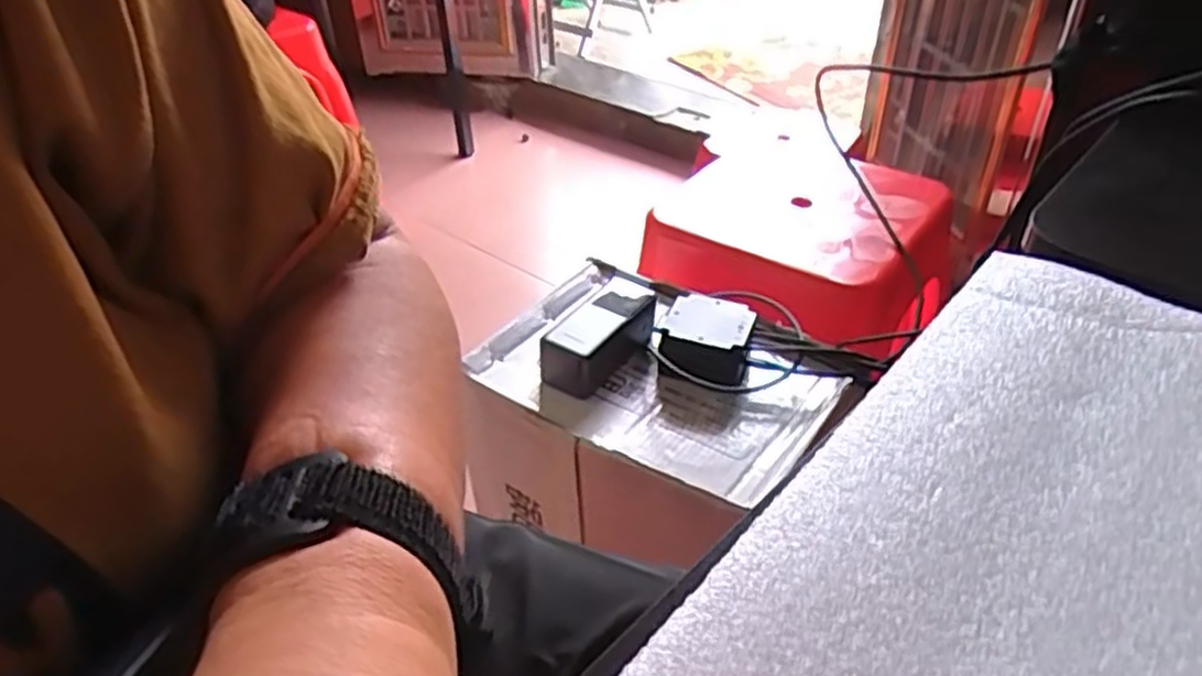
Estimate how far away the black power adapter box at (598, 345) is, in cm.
78.8
